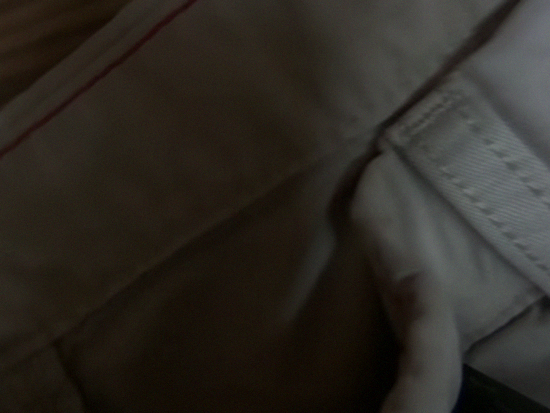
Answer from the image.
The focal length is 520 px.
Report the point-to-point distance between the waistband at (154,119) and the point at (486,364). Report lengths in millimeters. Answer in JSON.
{"value_mm": 76}
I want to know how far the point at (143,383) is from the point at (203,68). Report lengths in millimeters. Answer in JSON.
{"value_mm": 61}
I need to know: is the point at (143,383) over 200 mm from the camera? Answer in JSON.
{"value": false}
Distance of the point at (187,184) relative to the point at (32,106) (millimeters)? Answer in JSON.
{"value_mm": 33}
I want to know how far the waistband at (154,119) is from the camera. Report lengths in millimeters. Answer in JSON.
{"value_mm": 91}
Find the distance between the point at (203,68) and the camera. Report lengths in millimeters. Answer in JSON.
{"value_mm": 90}
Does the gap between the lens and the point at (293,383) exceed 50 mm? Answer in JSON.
{"value": true}
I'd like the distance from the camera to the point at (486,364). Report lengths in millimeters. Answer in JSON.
{"value_mm": 103}
